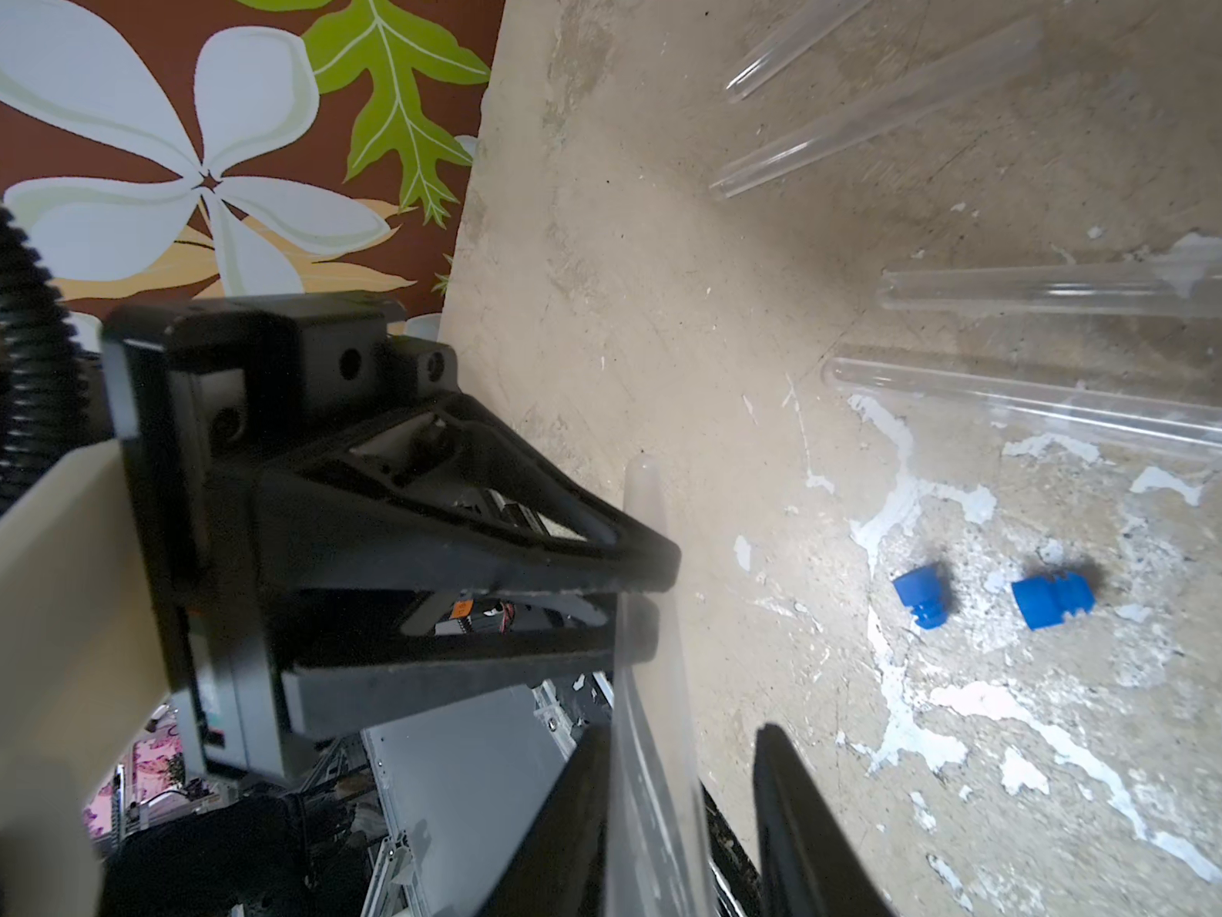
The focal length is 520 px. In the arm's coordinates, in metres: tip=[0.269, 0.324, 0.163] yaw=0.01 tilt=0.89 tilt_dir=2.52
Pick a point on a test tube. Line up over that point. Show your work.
Test tube: at (987, 62)
Spot straight below the gripper: (958, 604)
Error right in the image ≈ 0.013 m
Error up in the image ≈ 0.190 m
Image right, in the arm's axes = (cos(yaw), sin(yaw)) = (cos(0.01), sin(0.01)) = (1.000, 0.010)
Image up, in the arm's axes = (-sin(yaw), cos(yaw)) = (-0.010, 1.000)
Move = error right × image right + error up × image up = 0.013 × (1.000, 0.010) + 0.190 × (-0.010, 1.000) = (0.011, 0.190) m
Goal = tip + move = (0.269, 0.324) + (0.011, 0.190) = (0.280, 0.514) m
Length of the move = √(0.011² + 0.190²) = 0.190 m
Already lined up (within 0.02 m)? 0.190 ≥ 0.02, so no
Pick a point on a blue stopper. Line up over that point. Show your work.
Blue stopper: at (1049, 599)
Spot straight below the gripper: (958, 604)
Error right in the image ≈ 0.032 m
Error up in the image ≈ 0.010 m
Image right, in the arm's axes = (cos(yaw), sin(yaw)) = (cos(0.01), sin(0.01)) = (1.000, 0.010)
Image up, in the arm's axes = (-sin(yaw), cos(yaw)) = (-0.010, 1.000)
Move = error right × image right + error up × image up = 0.032 × (1.000, 0.010) + 0.010 × (-0.010, 1.000) = (0.032, 0.010) m
Goal = tip + move = (0.269, 0.324) + (0.032, 0.010) = (0.301, 0.334) m
Length of the move = √(0.032² + 0.010²) = 0.034 m
Already lined up (within 0.02 m)? 0.034 ≥ 0.02, so no
